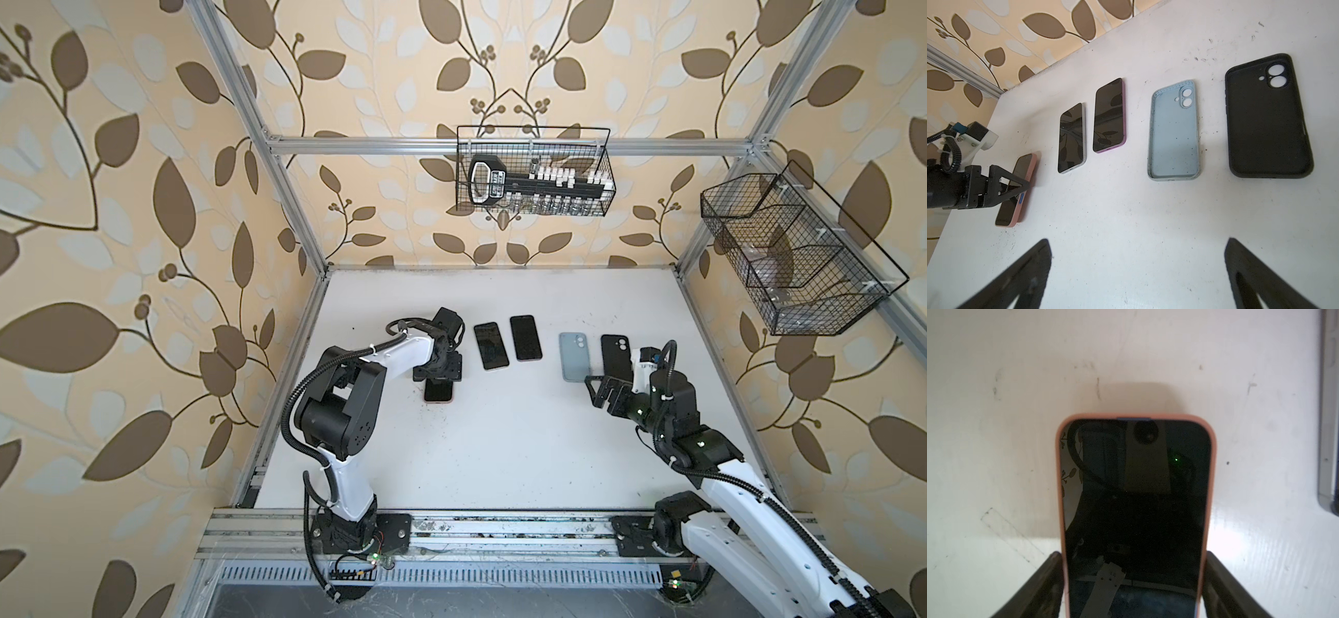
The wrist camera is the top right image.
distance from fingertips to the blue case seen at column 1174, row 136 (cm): 18.9
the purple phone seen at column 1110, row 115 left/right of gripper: left
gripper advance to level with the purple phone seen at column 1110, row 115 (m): 0.271
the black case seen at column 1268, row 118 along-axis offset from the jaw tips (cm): 13.8
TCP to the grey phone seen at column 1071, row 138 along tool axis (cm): 28.4
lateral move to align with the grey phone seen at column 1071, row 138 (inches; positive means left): 5.5
